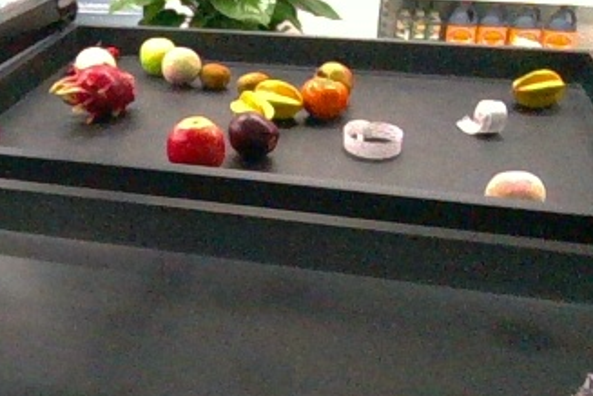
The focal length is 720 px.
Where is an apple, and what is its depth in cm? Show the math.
Position in the image: (194, 142)
Edge pixels: (167, 141), (223, 141)
Apparent size = 223 − 167 = 56 px
Real size ≈ 9.0 cm
Distance from the camera = focal length × real size ÷ apparent size = 720 × 9.0 ÷ 56 = 115.7 cm
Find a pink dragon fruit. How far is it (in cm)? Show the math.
Position in the image: (98, 91)
Edge pixels: (72, 69), (125, 111)
Apparent size = √((125 − 72)² + (111 − 69)²) = 68 px
Real size ≈ 12.2 cm
Distance from the camera = focal length × real size ÷ apparent size = 720 × 12.2 ÷ 68 = 129.2 cm
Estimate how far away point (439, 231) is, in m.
0.87
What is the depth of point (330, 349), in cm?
78.7
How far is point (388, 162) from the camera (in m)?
1.18
